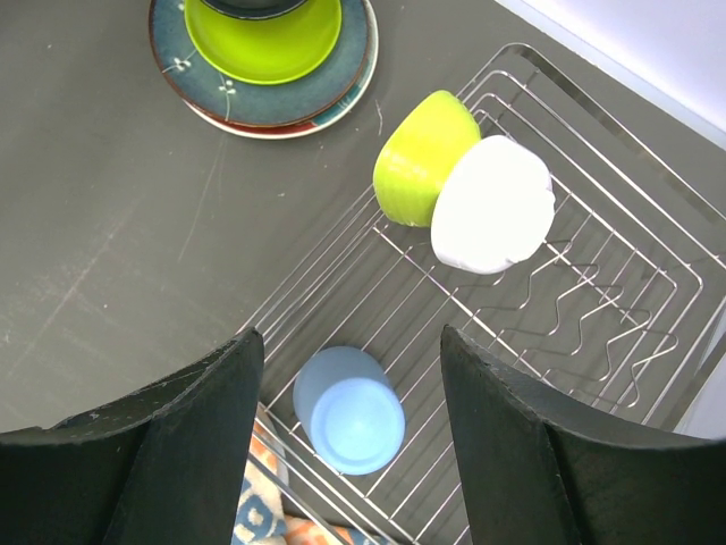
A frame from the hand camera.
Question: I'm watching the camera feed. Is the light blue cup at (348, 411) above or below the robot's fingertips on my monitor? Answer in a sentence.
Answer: The light blue cup at (348, 411) appears below the robot's fingertips in the picture.

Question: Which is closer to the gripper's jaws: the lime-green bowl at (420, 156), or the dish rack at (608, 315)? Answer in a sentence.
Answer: Of the lime-green bowl at (420, 156) and the dish rack at (608, 315), the manipulator's fingertips sit nearer to the lime-green bowl.

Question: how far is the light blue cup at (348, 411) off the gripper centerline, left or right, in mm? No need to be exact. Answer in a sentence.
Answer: The sideways correction needed to align the end effector with the light blue cup at (348, 411) is 5 mm to the left.

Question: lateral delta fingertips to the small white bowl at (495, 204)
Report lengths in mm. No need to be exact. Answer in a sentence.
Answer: For the fingers to line up with the small white bowl at (495, 204), the hand should shift 98 mm to the right.

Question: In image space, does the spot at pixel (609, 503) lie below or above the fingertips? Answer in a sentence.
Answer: In the shot, the spot at pixel (609, 503) is below the fingertips.

